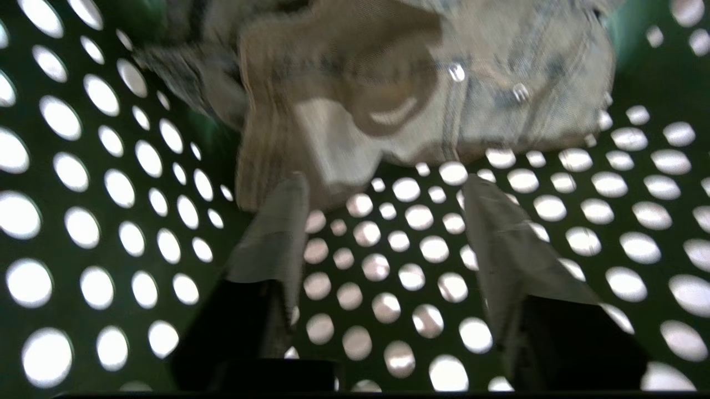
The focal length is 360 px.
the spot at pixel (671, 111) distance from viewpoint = 21 cm
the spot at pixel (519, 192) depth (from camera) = 21 cm
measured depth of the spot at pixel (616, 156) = 21 cm
